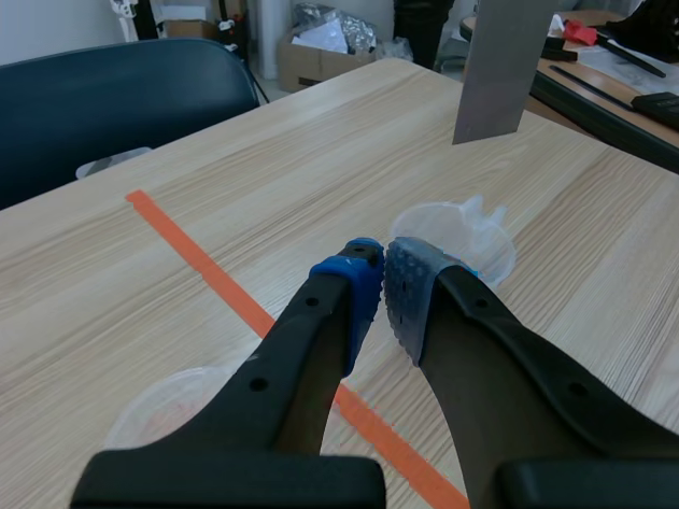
Taking depth into account, point (x=448, y=137) and point (x=660, y=68) are 49.2 cm apart.
Taking depth into account, point (x=434, y=193) and point (x=272, y=175) are 18.9 cm apart.
Taking depth into account, point (x=529, y=144) and point (x=605, y=348) are 32.1 cm apart.
Point (x=272, y=175) and point (x=448, y=137) differ in depth, and the closer of them is point (x=272, y=175).
The distance between the camera and point (x=605, y=348) comes out to 35.6 cm.
In terms of distance to the camera, between point (x=529, y=144) and point (x=434, y=193) the larger belongs to point (x=529, y=144).
The scene depth at point (x=14, y=202) is 51.1 cm.
The range from the camera to point (x=660, y=68) is 75.2 cm.
